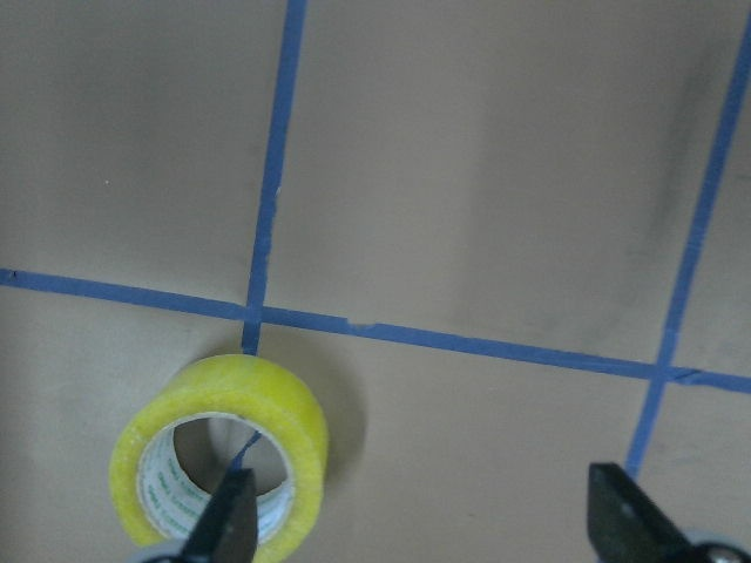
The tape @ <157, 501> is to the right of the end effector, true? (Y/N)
N

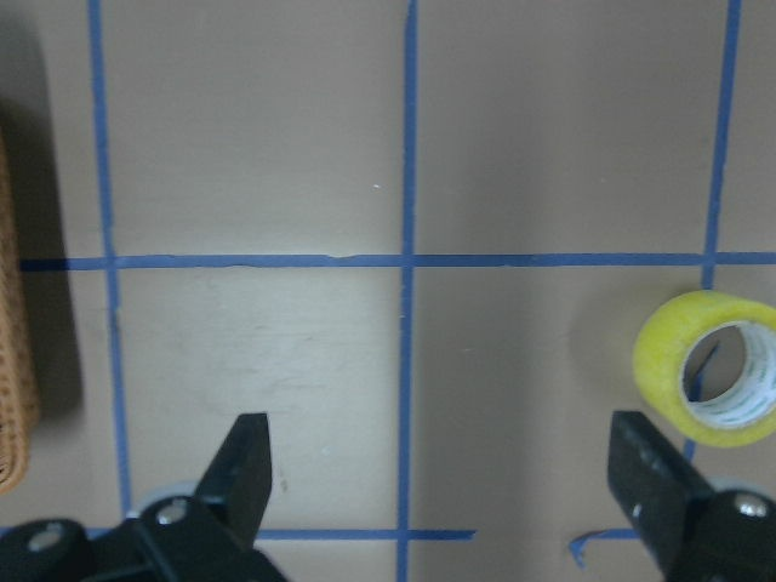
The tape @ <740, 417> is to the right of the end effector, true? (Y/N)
Y

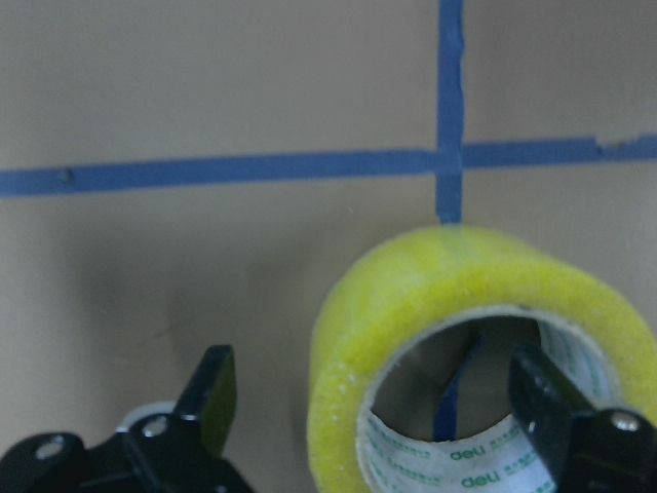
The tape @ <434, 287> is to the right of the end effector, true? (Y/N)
Y

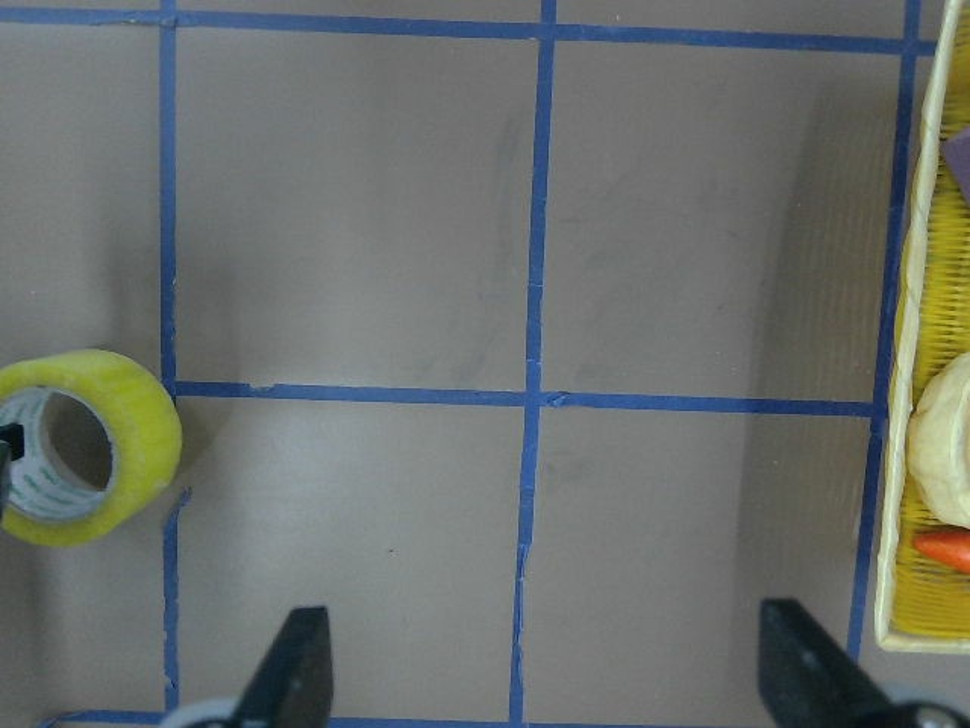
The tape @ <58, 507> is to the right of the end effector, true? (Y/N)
N

